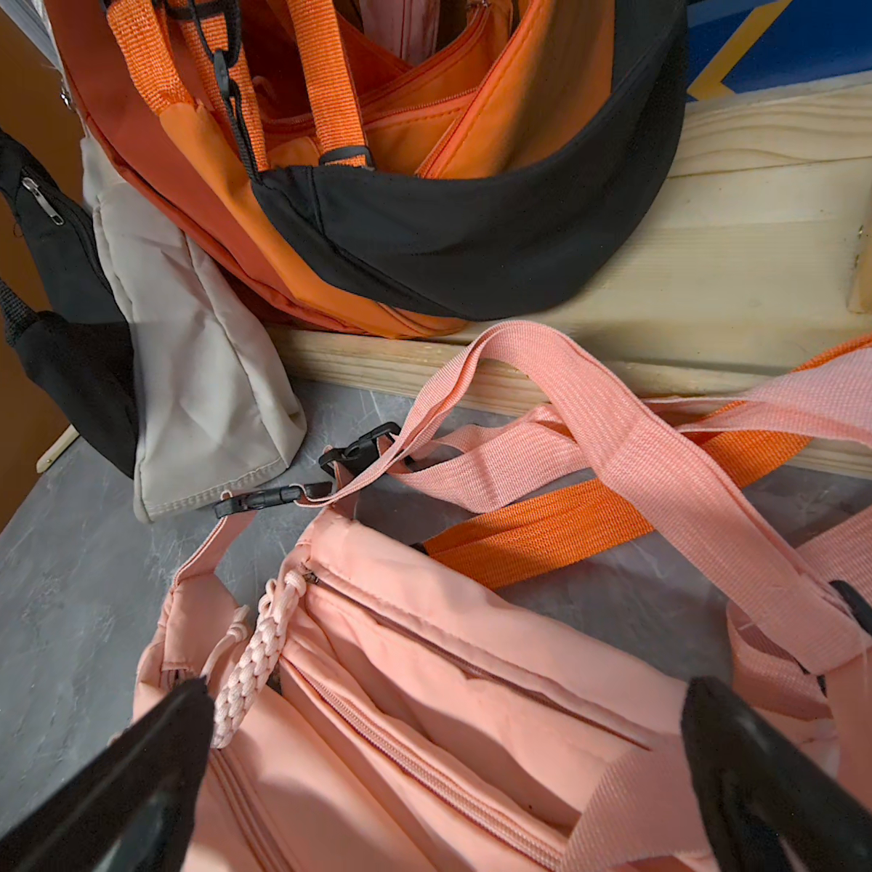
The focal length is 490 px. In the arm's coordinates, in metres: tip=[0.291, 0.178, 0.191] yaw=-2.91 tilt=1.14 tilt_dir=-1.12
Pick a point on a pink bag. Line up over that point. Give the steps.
Pink bag: at (445, 754)
Spot straight below the gripper: (577, 755)
Gap right in the picture: about -0.052 m
Gap up in the picture: about 0.001 m
Picture right, in the arm's axes = (cos(yaw), sin(yaw)) = (cos(-2.91), sin(-2.91)) = (-0.973, -0.230)
Picture up, in the arm's axes = (-sin(yaw), cos(yaw)) = (0.230, -0.973)
Move = gap right * picture right + gap up * picture up = -0.052 * (-0.973, -0.230) + 0.001 * (0.230, -0.973) = (0.051, 0.011) m
New position = tip + move = (0.291, 0.178) + (0.051, 0.011) = (0.342, 0.189) m
Length of the move = sqrt(0.051^2 + 0.011^2) = 0.052 m
Lined up before the move (within 0.02 m)? 0.052 >= 0.02, so no
